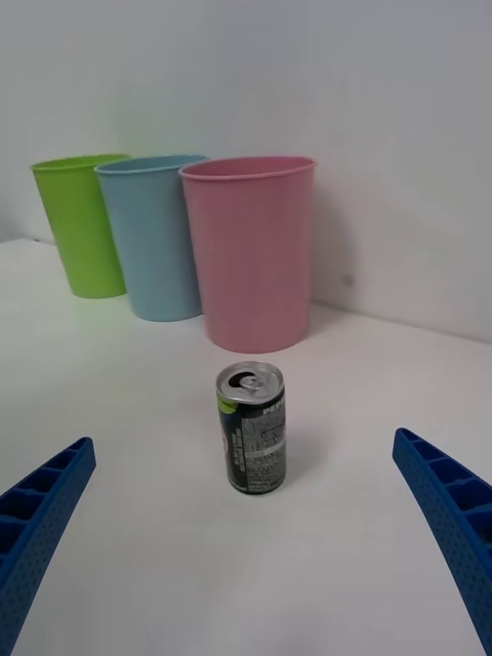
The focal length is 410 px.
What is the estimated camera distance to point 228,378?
0.32 m

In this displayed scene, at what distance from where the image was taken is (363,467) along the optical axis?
35.5 centimetres

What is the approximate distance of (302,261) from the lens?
0.49 meters

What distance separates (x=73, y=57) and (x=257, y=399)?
73.7cm

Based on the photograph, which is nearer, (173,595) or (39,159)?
(173,595)

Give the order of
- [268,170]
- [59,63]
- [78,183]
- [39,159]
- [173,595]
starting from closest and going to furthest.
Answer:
1. [173,595]
2. [268,170]
3. [78,183]
4. [59,63]
5. [39,159]

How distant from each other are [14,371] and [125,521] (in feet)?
1.00

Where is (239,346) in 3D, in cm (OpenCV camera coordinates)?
(-0.3, 2.1, 52.5)

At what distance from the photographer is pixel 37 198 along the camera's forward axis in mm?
968

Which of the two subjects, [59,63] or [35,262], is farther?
[35,262]

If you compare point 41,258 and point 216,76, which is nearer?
point 216,76

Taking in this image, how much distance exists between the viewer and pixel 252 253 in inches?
18.09

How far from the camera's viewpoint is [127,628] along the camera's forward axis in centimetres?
25.6

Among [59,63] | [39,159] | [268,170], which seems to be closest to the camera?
[268,170]

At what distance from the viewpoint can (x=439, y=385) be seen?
44.3cm

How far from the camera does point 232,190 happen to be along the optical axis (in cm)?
42.1

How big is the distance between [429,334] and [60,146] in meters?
0.79

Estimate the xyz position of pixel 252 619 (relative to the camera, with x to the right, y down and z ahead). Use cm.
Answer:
(0.7, 18.6, 25.6)

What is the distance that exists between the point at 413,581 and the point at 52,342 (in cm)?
52.9

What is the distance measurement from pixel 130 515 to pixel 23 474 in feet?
0.41

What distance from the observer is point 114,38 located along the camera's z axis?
2.078 feet

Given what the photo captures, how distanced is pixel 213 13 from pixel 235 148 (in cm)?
16.6

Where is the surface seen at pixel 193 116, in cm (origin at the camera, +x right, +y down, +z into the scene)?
(-7.4, -32.9, 61.3)
